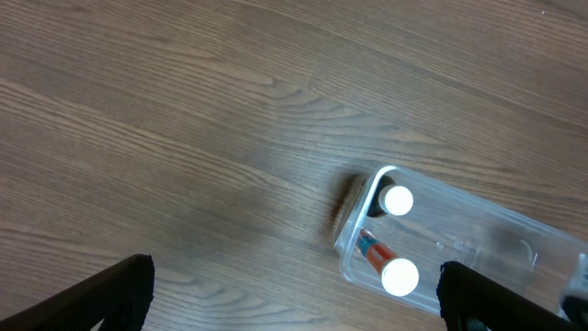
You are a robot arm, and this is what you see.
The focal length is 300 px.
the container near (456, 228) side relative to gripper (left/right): right
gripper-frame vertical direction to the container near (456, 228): down
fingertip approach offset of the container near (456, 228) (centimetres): 27.1
